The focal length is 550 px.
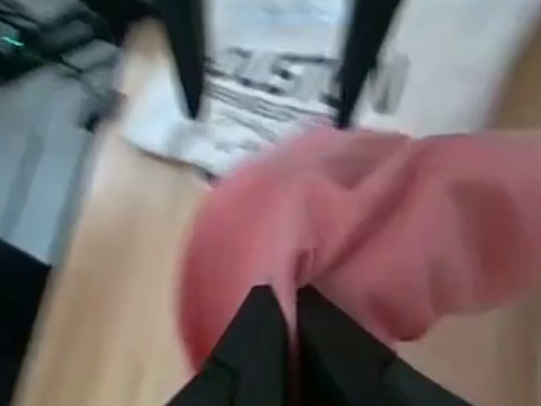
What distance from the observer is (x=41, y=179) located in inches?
91.80

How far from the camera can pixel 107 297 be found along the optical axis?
40.2cm

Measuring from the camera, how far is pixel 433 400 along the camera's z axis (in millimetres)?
65

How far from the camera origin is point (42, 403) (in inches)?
15.54

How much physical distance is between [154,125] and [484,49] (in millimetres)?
250

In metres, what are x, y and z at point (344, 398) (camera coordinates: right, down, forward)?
(0.009, 0.024, 0.067)

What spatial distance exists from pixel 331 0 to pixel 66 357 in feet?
1.033

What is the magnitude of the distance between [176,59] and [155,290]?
25.4 cm

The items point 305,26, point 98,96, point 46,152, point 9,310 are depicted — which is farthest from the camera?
point 46,152

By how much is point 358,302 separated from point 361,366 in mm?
40

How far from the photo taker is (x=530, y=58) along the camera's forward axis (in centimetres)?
27.9

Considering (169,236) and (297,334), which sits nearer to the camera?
(297,334)

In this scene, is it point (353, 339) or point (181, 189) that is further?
point (181, 189)

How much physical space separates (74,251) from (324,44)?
0.266 metres

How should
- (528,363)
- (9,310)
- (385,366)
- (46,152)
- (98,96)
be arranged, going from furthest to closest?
(46,152), (9,310), (98,96), (528,363), (385,366)

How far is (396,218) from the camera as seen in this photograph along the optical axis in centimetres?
12.8

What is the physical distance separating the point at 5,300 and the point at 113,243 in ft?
1.616

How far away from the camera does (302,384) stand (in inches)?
3.41

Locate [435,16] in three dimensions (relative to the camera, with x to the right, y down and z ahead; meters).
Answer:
(0.083, -0.094, 0.283)

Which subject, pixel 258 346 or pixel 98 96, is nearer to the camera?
pixel 258 346

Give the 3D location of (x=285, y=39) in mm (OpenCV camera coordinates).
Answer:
(9, -108, 368)

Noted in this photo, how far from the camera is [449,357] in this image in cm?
24.1

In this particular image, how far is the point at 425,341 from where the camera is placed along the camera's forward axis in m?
0.250
